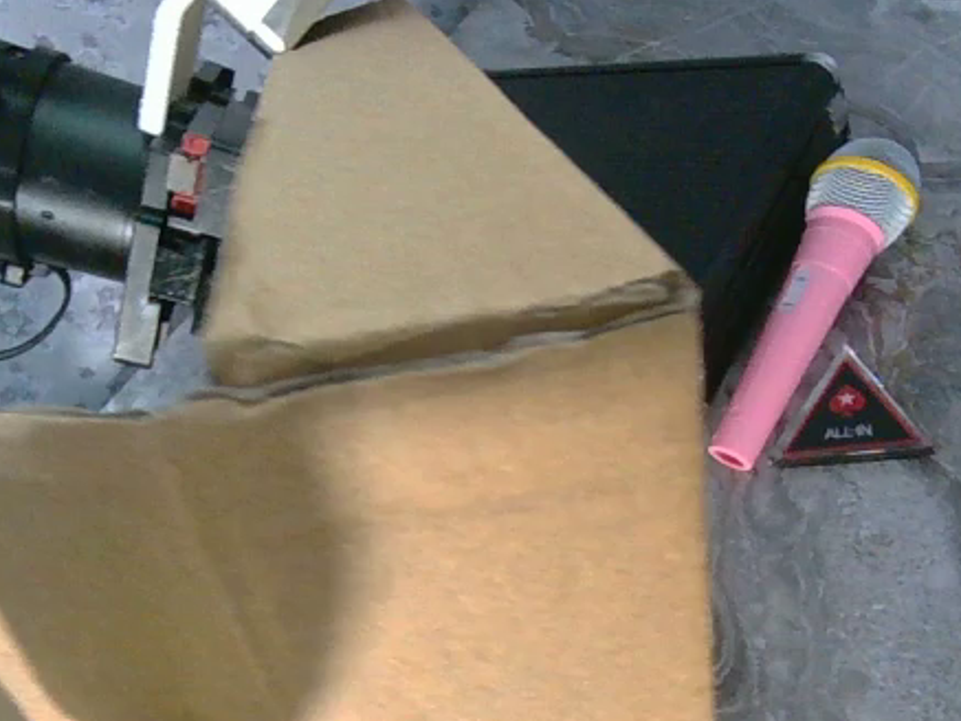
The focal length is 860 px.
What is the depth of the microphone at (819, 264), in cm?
40.8
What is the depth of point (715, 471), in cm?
41.1
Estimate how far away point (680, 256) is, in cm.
40.3
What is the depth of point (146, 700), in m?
0.086
